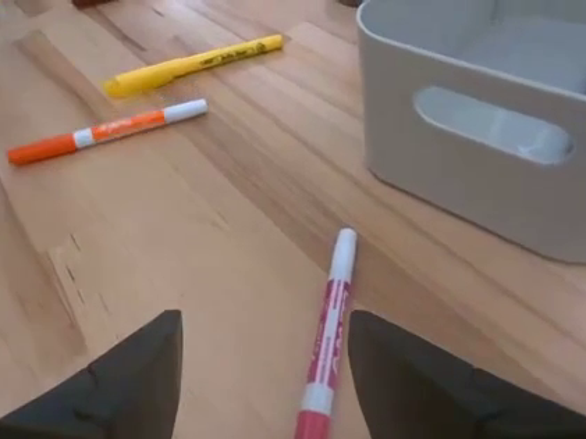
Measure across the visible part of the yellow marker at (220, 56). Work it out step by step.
Physical span ≈ 13.3 cm
Edges: (106, 90), (283, 39)
Span in pixels = √((283 − 106)² + (90 − 39)²) = 184 px
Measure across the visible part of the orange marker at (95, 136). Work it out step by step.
Physical span ≈ 13.5 cm
Edges: (8, 159), (206, 107)
Span in pixels = √((206 − 8)² + (159 − 107)²) = 205 px
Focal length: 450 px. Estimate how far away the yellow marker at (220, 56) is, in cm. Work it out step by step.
Distance = focal length × physical span ÷ span in pixels = 450 × 13.3 ÷ 184 = 32.5 cm
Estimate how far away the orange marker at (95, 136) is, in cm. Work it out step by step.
Distance = focal length × physical span ÷ span in pixels = 450 × 13.5 ÷ 205 = 29.6 cm
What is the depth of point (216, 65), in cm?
33.1
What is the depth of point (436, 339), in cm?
18.6
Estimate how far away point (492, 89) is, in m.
0.157
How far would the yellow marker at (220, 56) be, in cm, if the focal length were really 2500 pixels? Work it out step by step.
Distance = focal length × physical span ÷ span in pixels = 2500 × 13.3 ÷ 184 = 180.7 cm
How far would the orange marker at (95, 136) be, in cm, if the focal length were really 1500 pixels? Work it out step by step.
Distance = focal length × physical span ÷ span in pixels = 1500 × 13.5 ÷ 205 = 98.8 cm
